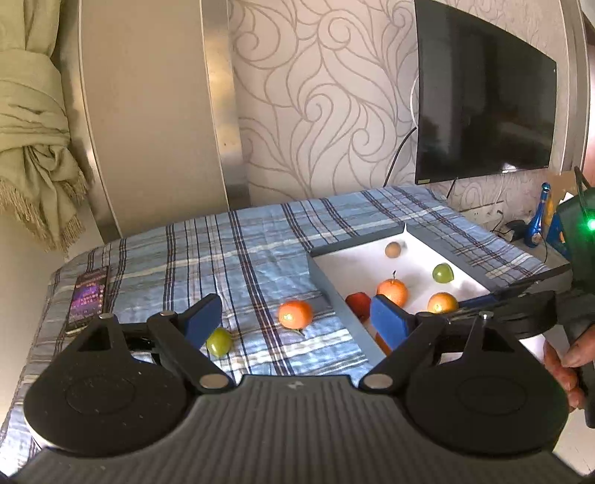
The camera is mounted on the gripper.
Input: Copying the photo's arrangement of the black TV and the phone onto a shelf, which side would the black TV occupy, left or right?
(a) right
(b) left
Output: a
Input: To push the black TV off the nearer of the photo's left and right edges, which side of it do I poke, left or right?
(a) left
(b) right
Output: a
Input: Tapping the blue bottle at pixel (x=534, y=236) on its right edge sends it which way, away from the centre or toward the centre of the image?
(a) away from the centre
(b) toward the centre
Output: b
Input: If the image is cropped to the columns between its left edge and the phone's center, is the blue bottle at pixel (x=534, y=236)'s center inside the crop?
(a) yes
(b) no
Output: b
